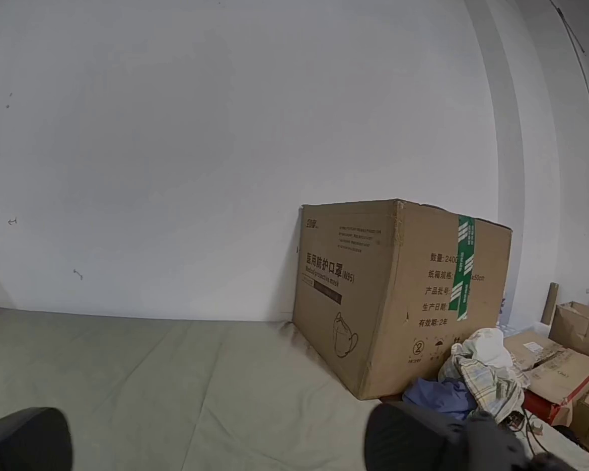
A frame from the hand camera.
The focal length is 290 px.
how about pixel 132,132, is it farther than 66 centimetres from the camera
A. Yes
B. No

A. Yes

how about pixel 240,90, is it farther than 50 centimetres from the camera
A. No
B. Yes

B. Yes

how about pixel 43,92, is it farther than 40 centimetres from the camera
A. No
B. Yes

B. Yes

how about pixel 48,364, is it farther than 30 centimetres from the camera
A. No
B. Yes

B. Yes

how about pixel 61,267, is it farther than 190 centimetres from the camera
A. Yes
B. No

B. No

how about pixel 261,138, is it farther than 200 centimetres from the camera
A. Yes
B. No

B. No

